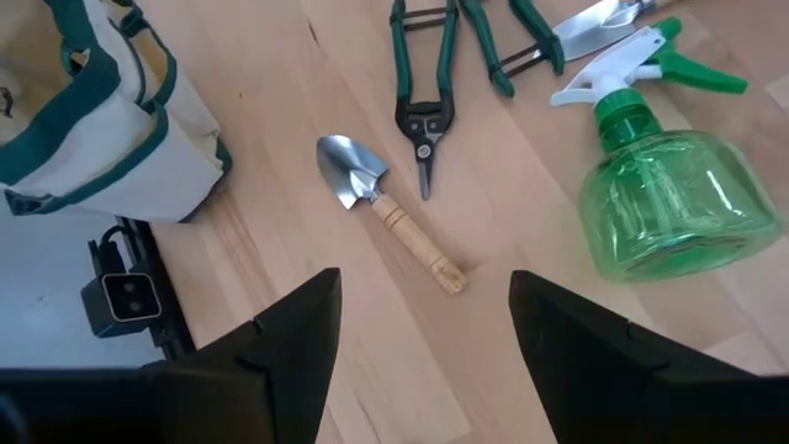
In this wrist-cam shot, is the wooden-handled trowel at pixel (388,212) on the left or the right side of the fingers? Answer: left
Is it a move to the right to line the TCP up with the green translucent sprayer at pixel (667,196)? Answer yes or no. Answer: yes
